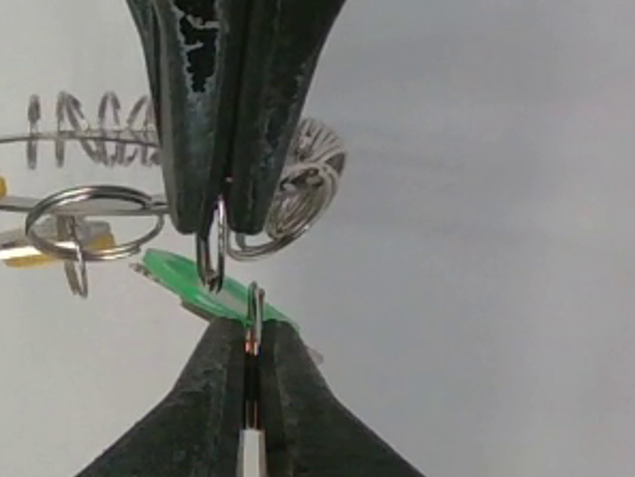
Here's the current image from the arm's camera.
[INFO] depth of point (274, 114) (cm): 12
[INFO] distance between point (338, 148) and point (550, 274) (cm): 13
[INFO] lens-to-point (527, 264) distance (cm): 43
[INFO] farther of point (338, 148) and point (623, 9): point (623, 9)
